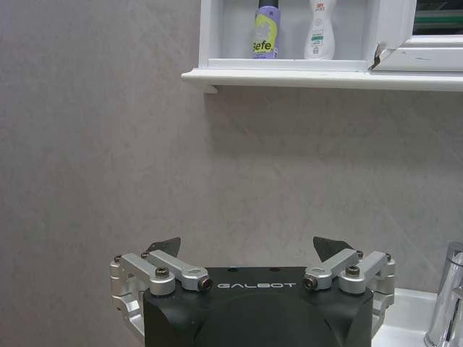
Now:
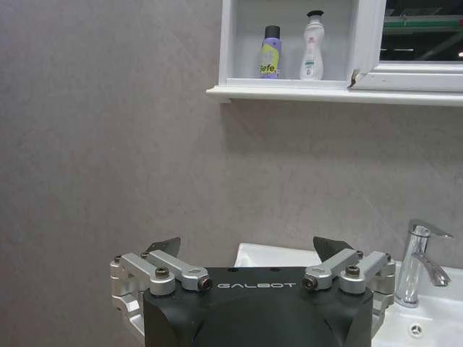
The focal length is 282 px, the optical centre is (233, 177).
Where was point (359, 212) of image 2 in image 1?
[379, 231]
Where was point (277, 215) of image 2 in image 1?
[275, 232]
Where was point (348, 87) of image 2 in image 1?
[369, 69]
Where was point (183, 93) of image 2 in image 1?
[159, 81]
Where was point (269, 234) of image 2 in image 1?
[265, 256]
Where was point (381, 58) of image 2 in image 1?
[414, 31]
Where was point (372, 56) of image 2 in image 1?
[404, 24]
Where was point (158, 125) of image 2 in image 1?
[129, 121]
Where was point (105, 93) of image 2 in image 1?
[66, 82]
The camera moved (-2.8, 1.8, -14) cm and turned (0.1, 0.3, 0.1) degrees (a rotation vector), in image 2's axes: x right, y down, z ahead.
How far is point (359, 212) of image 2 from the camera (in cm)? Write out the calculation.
Match in image 1: (379, 231)
Lens distortion: small
With the camera's turn undone = (379, 231) rotated by (-0.1, -0.3, -0.1) degrees = (377, 231)
Parallax in y = 231 − 212 = 19 px
Pixels from centre = 231 − 177 = 54 px
Depth = (focal length × move down − pixels from centre × move ahead) ÷ parallax = (282 × 1.8 − 54 × (-14)) ÷ 19 = (507.6 − (-756)) ÷ 19 = 1263.6 ÷ 19 = 66.5 cm
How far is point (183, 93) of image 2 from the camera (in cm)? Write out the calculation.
Match in image 1: (159, 81)
Lens distortion: small
With the camera's turn undone = (159, 81) rotated by (-0.1, -0.3, -0.1) degrees = (157, 82)
Parallax in x = 157 − 183 = -26 px
Pixels from centre = 157 − 233 = -76 px
Depth = (focal length × move right − pixels from centre × move ahead) ÷ parallax = (282 × (-2.8) − (-76) × (-14)) ÷ (-26) = (-789.6 − 1064) ÷ (-26) = -1853.6 ÷ (-26) = 71.3 cm
